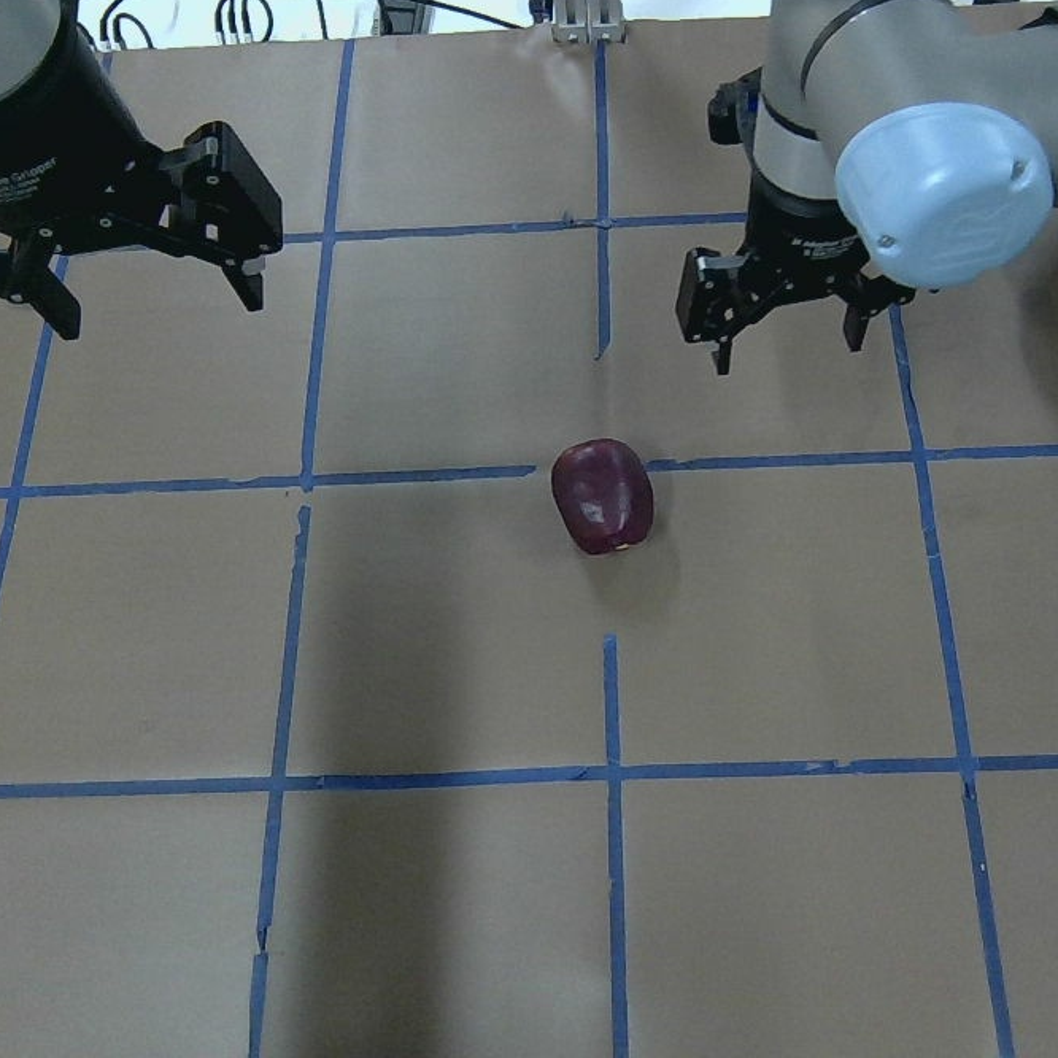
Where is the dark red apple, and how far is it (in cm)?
(601, 488), 80.2 cm
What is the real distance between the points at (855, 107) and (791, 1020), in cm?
56.3
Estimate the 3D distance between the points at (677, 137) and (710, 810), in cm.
59.9
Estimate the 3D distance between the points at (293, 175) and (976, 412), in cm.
64.1
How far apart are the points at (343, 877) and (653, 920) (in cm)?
21.5
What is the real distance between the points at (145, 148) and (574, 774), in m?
0.510
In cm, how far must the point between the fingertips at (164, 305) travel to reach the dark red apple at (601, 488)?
34.8
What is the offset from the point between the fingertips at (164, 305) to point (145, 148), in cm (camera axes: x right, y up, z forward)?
2.9, 4.8, -9.8
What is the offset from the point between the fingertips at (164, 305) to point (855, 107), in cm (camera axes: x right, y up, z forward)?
32.0, 6.8, -9.0
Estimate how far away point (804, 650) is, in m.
0.815
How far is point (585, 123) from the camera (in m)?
1.033
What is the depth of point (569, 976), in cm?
73.0
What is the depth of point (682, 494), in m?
0.869
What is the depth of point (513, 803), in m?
0.779
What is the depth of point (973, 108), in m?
0.434
